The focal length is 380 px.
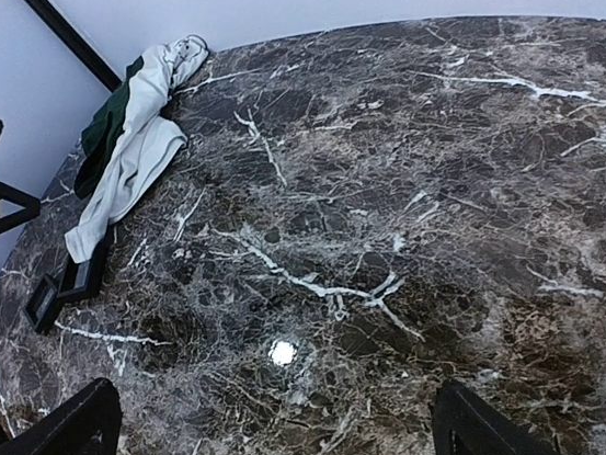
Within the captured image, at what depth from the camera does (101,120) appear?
0.644m

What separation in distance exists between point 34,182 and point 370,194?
28.93 inches

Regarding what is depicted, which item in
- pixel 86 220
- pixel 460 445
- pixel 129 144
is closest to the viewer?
pixel 460 445

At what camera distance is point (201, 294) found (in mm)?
337

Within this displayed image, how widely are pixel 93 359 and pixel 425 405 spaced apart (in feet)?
1.104

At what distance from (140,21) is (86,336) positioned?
1.868ft

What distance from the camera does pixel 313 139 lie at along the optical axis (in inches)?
15.05

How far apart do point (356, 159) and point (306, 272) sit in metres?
0.117

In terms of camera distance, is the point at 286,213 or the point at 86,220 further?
the point at 86,220

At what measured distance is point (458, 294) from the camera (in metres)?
0.244

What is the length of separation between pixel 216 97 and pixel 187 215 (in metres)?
0.211

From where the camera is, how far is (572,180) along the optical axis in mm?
244

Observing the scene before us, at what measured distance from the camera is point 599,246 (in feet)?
0.695

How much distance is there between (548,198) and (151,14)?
674 millimetres

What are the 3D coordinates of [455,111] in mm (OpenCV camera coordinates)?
(146, -108, 325)

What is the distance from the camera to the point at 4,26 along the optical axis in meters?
0.537

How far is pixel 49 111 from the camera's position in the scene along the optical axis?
0.675m

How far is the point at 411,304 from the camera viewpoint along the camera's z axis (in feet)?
0.838

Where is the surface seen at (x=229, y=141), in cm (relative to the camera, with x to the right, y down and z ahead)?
(-8.9, -10.4, 44.1)

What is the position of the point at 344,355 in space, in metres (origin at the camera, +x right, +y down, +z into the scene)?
(0.030, 0.091, 0.256)

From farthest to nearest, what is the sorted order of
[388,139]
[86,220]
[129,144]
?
1. [129,144]
2. [86,220]
3. [388,139]

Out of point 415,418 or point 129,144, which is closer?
point 415,418

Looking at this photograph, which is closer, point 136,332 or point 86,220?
point 136,332
